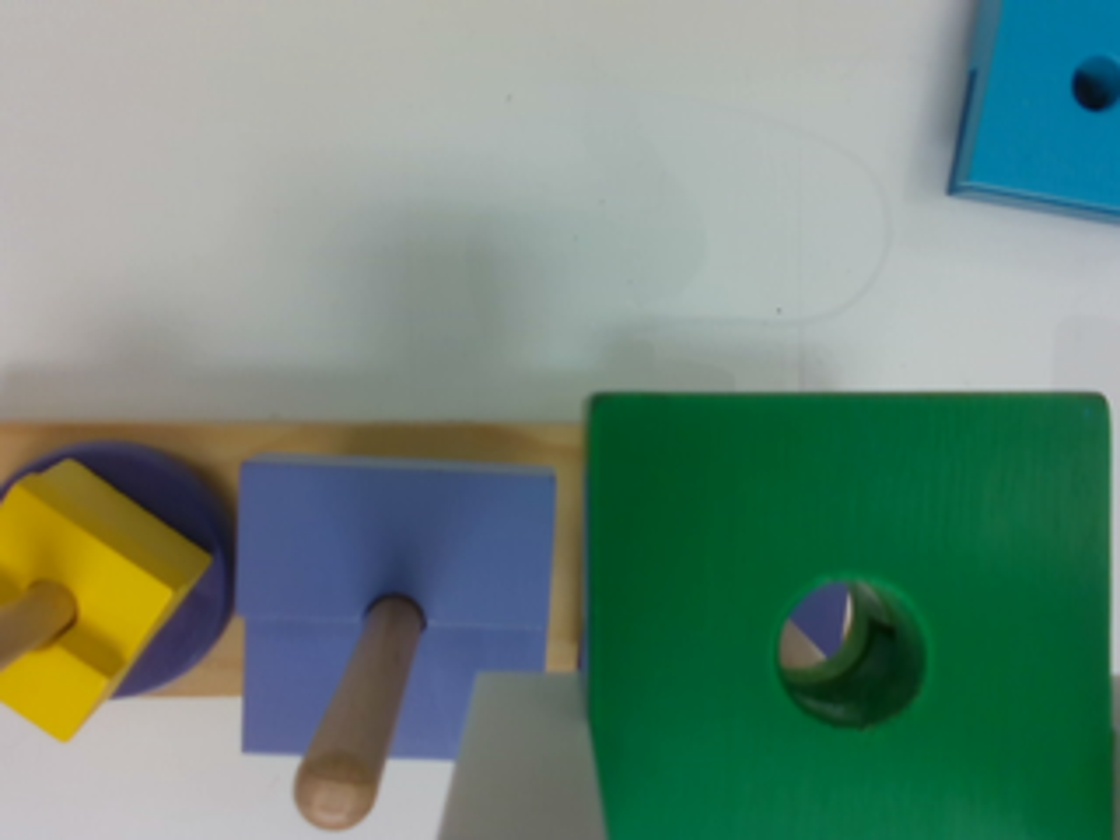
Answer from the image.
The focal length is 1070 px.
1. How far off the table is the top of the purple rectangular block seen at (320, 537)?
88 millimetres
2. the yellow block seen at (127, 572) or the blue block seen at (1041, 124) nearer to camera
the yellow block
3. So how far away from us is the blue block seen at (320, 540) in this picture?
261 millimetres
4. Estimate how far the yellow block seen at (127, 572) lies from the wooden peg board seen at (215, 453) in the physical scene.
59 millimetres
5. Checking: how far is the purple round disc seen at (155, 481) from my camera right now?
310 millimetres
